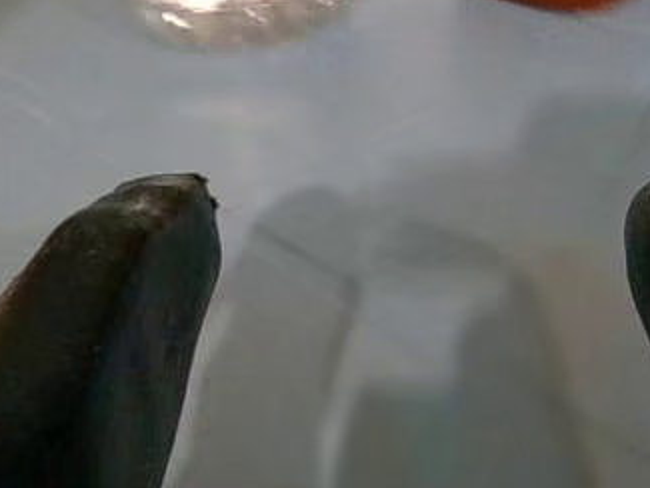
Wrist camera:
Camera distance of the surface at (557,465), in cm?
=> About 12 cm.
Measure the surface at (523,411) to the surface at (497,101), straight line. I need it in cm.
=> About 8 cm.
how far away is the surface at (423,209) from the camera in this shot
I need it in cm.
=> About 16 cm.
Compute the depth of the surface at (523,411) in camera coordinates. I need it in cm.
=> About 12 cm.
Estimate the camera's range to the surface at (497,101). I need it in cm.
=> About 18 cm.
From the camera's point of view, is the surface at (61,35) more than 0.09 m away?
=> Yes.
